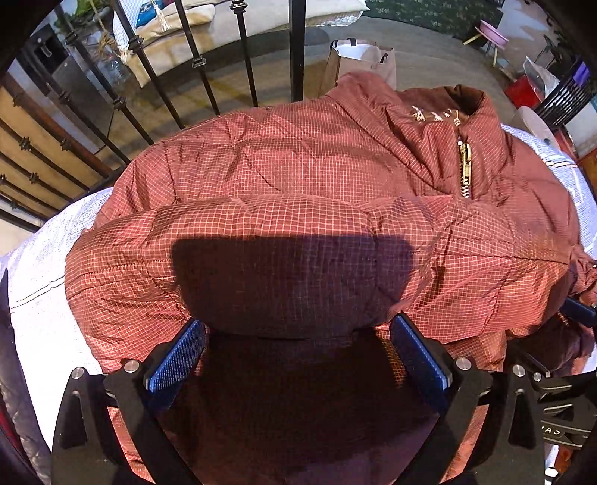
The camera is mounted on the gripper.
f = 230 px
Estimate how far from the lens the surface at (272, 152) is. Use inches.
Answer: 5.4 in
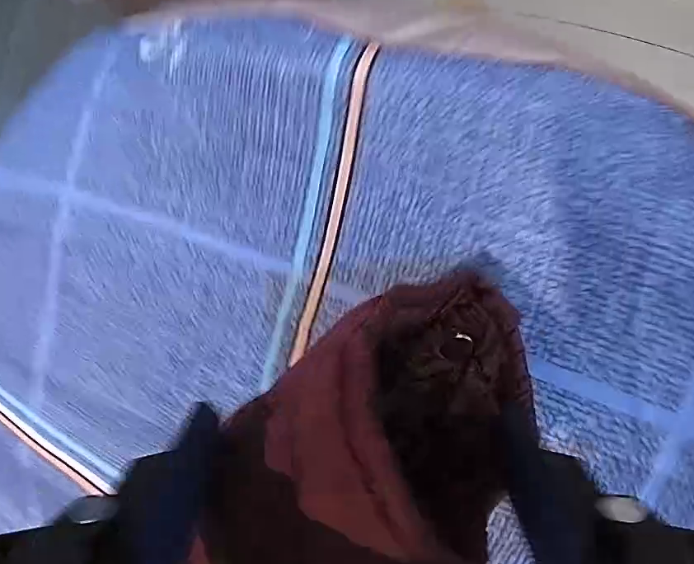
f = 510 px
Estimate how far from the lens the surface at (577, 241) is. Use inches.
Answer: 6.5 in
